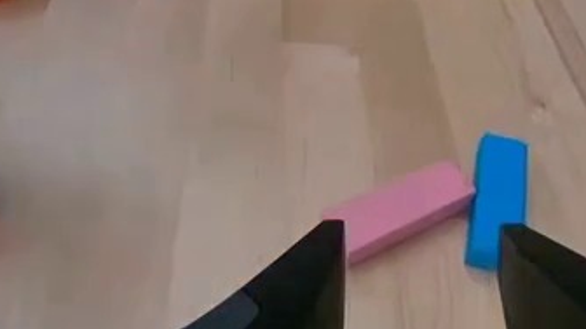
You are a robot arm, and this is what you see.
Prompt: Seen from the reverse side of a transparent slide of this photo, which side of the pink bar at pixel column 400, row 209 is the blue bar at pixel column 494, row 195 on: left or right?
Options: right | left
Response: left

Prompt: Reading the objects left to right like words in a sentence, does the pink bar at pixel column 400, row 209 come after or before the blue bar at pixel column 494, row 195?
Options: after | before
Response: before

